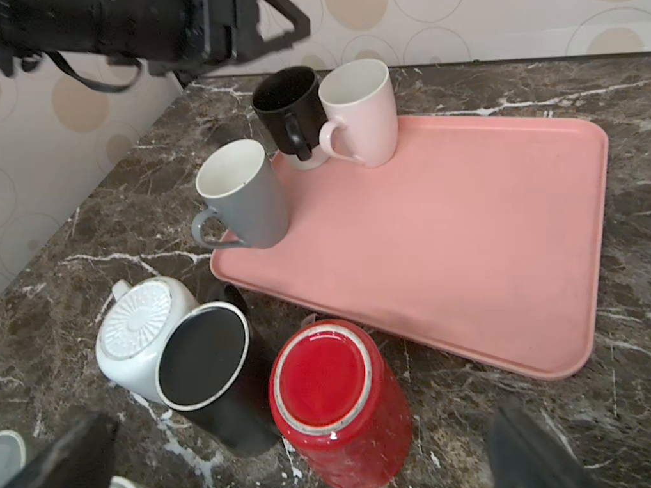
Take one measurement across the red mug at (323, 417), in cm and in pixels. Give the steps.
Real size ~ 7.9 cm
Edge pixels: (286, 439), (394, 377)
Size in the image = sqrt((394 - 286)**2 + (439 - 377)**2) = 125 px
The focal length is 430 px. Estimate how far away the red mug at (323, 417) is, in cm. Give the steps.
Distance from the camera = focal length * real size / size in the image = 430 * 7.9 / 125 = 27.2 cm
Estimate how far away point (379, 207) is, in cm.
48.1
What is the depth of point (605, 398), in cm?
29.6
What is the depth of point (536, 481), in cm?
7.6
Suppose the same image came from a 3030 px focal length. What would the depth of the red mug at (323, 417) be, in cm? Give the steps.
Distance from the camera = focal length * real size / size in the image = 3030 * 7.9 / 125 = 191.5 cm
